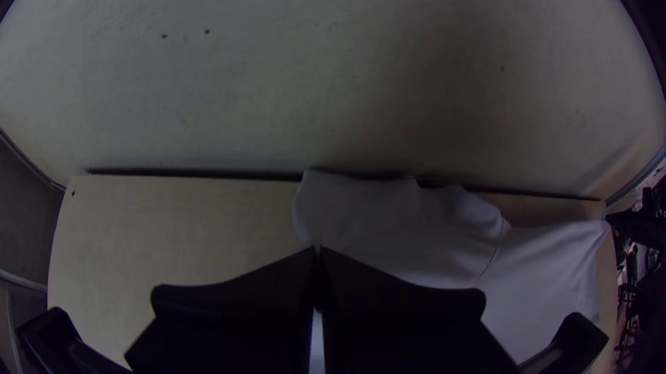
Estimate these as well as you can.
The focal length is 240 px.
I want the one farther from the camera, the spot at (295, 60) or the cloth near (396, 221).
the cloth near (396, 221)

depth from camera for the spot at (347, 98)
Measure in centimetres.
around 16 cm

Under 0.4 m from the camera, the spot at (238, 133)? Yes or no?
yes

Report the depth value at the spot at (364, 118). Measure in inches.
around 7 in

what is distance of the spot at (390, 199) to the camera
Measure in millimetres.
around 211 mm

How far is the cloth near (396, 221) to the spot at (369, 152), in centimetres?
around 7 cm

